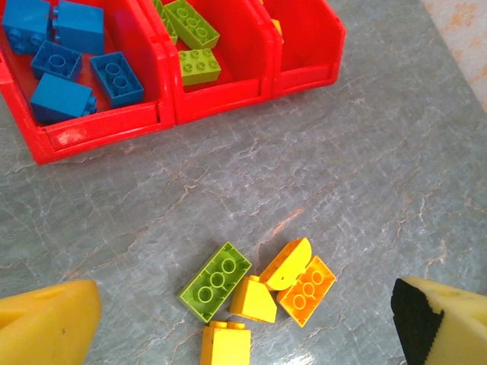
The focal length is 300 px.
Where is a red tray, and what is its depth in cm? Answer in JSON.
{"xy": [262, 68], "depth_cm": 32.3}
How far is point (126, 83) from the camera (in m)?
0.285
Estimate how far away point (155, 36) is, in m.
0.251
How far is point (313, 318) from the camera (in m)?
0.303
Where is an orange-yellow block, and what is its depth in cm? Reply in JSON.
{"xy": [225, 338], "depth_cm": 23.5}
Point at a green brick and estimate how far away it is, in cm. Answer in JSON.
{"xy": [203, 296], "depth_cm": 25.6}
